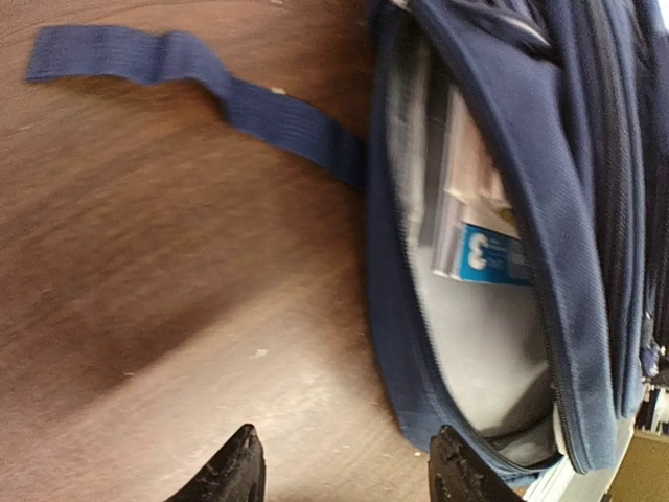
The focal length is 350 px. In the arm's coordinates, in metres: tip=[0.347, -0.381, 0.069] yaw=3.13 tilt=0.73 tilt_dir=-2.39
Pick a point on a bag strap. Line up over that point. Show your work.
Bag strap: pixel (68, 51)
Where the gripper would land: (273, 390)
Offset right in the picture ≈ -0.098 m
Offset up in the picture ≈ 0.133 m
Picture right, in the arm's axes = (cos(yaw), sin(yaw)) = (cos(3.13), sin(3.13)) = (-1.000, 0.012)
Picture up, in the arm's axes = (-sin(yaw), cos(yaw)) = (-0.012, -1.000)
Move = offset right × picture right + offset up × picture up = -0.098 × (-1.000, 0.012) + 0.133 × (-0.012, -1.000) = (0.096, -0.134) m
New position = tip + move = (0.347, -0.381) + (0.096, -0.134) = (0.443, -0.515) m
Length of the move = √(0.096² + (-0.134)²) = 0.165 m
Lined up before moving (within 0.02 m)? 0.165 ≥ 0.02, so no
